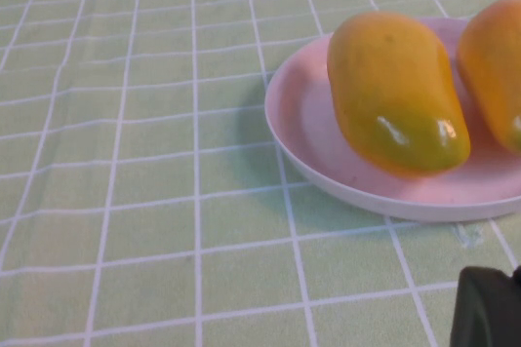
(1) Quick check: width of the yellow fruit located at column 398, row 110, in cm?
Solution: About 6.0 centimeters
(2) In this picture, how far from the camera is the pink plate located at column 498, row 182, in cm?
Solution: About 30.9 centimeters
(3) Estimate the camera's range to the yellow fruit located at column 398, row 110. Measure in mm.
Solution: About 281 millimeters
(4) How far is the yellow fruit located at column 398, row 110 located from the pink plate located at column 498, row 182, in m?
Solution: About 0.073 meters
